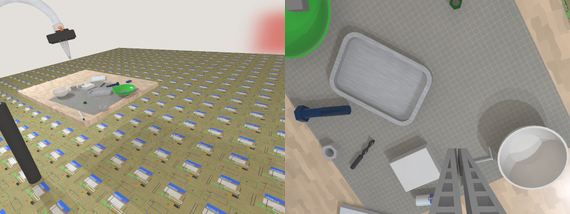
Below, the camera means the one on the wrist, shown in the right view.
Measured from the fingertips in the gripper frame, the box at <416, 167> lies 49 millimeters left, 157 millimeters down and 199 millimeters forward.
Measured from the fingertips in the gripper frame, the drill bit at <361, 155> lies 147 millimeters left, 149 millimeters down and 224 millimeters forward.
Measured from the fingertips in the gripper frame, the bowl at <532, 157> lies 143 millimeters right, 137 millimeters down and 200 millimeters forward.
Measured from the fingertips in the gripper frame, the hex key at <486, 159> lies 68 millimeters right, 145 millimeters down and 206 millimeters forward.
From the hand's current position, the tray at <380, 78> is to the left.
